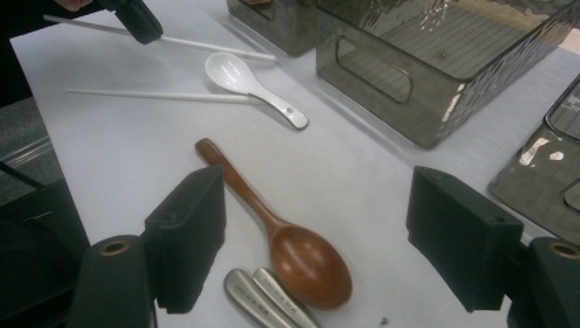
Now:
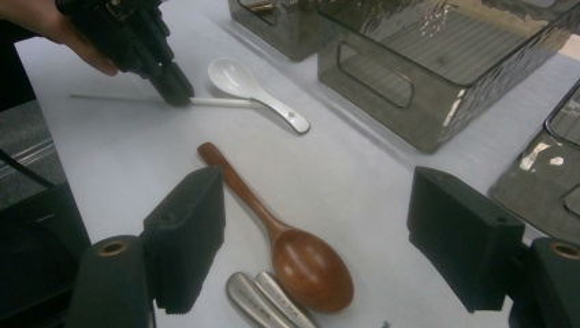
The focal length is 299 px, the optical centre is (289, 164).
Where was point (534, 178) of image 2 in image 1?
[533, 173]
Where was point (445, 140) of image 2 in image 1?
[444, 135]
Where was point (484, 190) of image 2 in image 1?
[484, 186]
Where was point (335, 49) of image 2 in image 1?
[334, 44]
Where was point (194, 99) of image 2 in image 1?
[192, 95]
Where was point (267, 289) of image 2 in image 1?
[265, 285]
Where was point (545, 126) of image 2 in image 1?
[545, 121]
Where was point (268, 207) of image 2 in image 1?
[267, 203]
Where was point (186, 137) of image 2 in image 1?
[184, 133]
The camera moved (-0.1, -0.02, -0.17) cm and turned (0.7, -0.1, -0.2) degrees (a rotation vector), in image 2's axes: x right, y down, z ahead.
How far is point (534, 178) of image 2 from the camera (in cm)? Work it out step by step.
In image 1: (533, 173)
Lens distortion: small
Corrected for the turn = (533, 173) rotated by (-0.7, 0.1, 0.2) degrees = (534, 178)
Disparity in x = 534 - 534 = 0 px, too small to triangulate
Depth ~ 19.4 cm
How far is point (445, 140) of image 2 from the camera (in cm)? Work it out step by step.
In image 1: (444, 135)
Lens distortion: small
Corrected for the turn = (444, 135) rotated by (-0.7, 0.1, 0.2) degrees = (445, 139)
Disparity in y = 139 - 140 = -1 px, too small to triangulate
Depth ~ 25.4 cm
